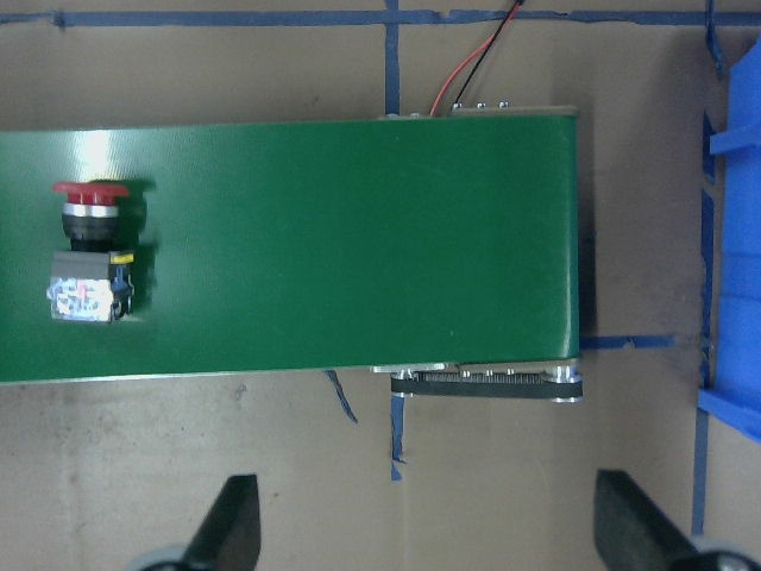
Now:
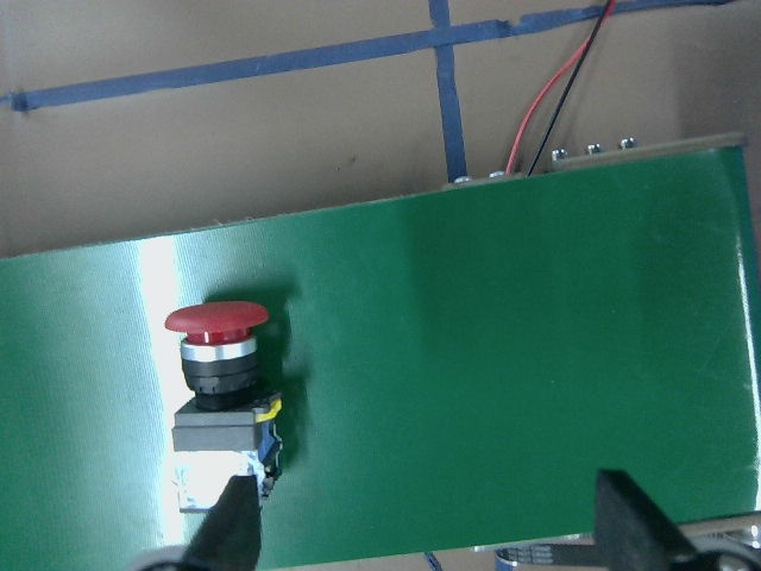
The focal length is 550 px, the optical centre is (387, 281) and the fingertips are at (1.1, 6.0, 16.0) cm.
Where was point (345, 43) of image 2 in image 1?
[320, 11]
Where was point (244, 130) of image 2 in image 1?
[235, 65]
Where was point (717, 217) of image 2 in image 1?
[555, 163]
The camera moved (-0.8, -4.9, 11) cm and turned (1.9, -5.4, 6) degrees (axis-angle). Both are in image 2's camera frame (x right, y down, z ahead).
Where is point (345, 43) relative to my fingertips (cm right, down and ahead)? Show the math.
Match in image 1: (320, 11)
Lens distortion: small
With the camera's turn undone = (320, 11) rotated by (-1.9, 5.4, -6) degrees = (347, 41)
Parallax in x = 347 - 345 = 2 px, too small to triangulate
Estimated depth: about 29.6 cm
Right of the camera = (x - centre x) * depth / focal length = (345 - 387) * 29.6 / 550 = -2.3 cm
Down from the camera = (y - centre y) * depth / focal length = (43 - 281) * 29.6 / 550 = -12.8 cm
Offset = (right, down, depth) - fingertips = (-2.3, -12.8, 29.6) - (1.1, 6.0, 16.0) = (-3.4, -18.8, 13.6) cm
Between the fingers? no
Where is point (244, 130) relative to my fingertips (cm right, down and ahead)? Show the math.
Match in image 1: (235, 65)
Lens distortion: small
With the camera's turn undone = (235, 65) rotated by (-1.9, 5.4, -6) degrees = (271, 104)
Parallax in x = 271 - 244 = 27 px
Pixels from centre = 271 - 387 = -116 px
Depth = (focal length * move right - pixels from centre * move ahead) / parallax = (550 * (-0.8) - (-116) * 11) / 27 = (-440 - (-1276)) / 27 = 836 / 27 = 31.0 cm
Right of the camera = (x - centre x) * depth / focal length = (244 - 387) * 31.0 / 550 = -8.1 cm
Down from the camera = (y - centre y) * depth / focal length = (130 - 281) * 31.0 / 550 = -8.5 cm
Offset = (right, down, depth) - fingertips = (-8.1, -8.5, 31.0) - (1.1, 6.0, 16.0) = (-9.2, -14.5, 15.0) cm
Between the fingers? no
